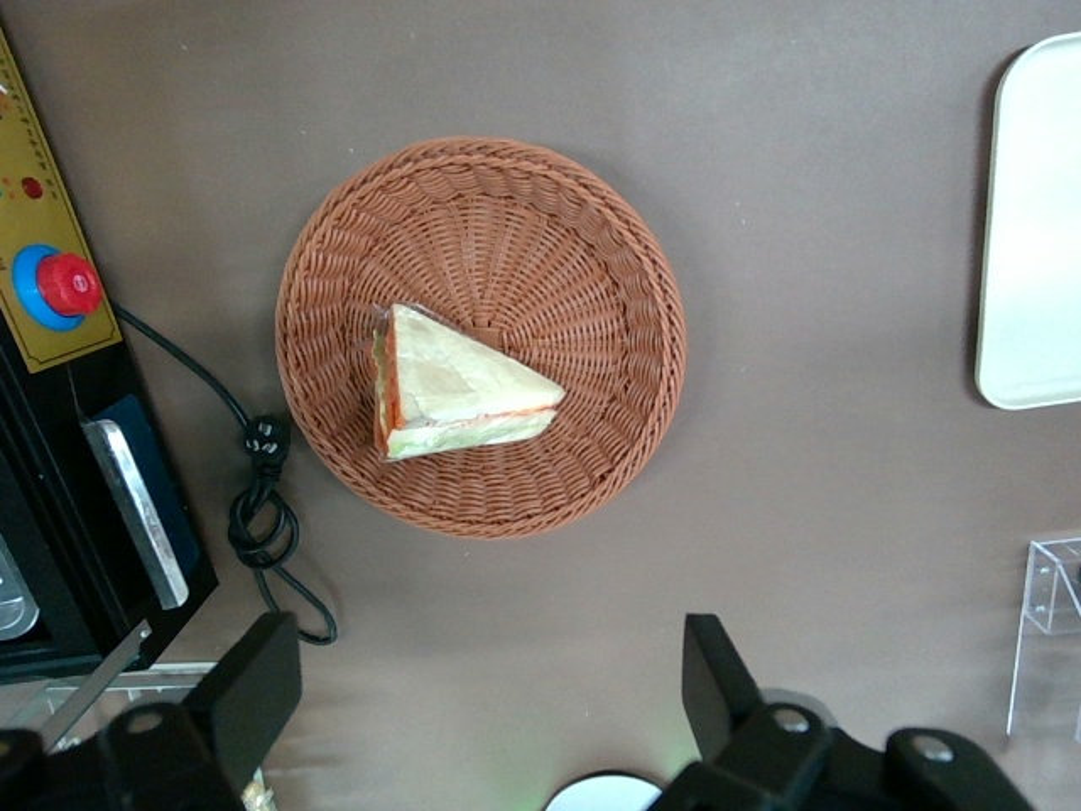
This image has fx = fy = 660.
how wide the basket at pixel (497, 235) is in cm? Tell me briefly.
Probably around 29.0 cm.
Compute the depth of the sandwich at pixel (451, 392) in camera coordinates. Give it in cm. Answer in a sentence.
It's roughly 43.2 cm from the lens.
